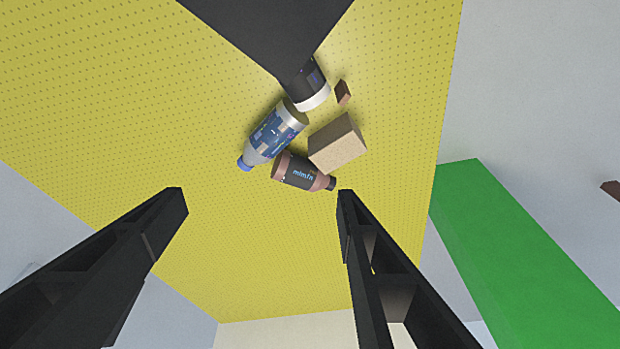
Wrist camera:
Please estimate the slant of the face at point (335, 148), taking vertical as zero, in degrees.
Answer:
89 deg
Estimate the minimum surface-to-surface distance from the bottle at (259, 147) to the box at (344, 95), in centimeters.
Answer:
5.8 cm
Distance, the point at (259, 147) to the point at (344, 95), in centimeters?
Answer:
15.3 cm
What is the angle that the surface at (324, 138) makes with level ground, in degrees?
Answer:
90 deg
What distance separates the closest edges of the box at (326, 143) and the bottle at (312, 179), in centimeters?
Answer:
0.8 cm
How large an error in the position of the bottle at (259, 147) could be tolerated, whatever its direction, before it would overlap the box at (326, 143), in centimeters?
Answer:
2.9 cm
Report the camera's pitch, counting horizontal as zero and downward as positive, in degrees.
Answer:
49 deg
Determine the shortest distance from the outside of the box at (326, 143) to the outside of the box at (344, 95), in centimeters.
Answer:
3.7 cm
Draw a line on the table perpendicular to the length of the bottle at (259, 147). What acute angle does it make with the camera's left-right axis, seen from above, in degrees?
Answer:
46 deg
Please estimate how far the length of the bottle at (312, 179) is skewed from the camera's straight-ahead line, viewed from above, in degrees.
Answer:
61 deg
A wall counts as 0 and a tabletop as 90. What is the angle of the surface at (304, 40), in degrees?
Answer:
90 deg
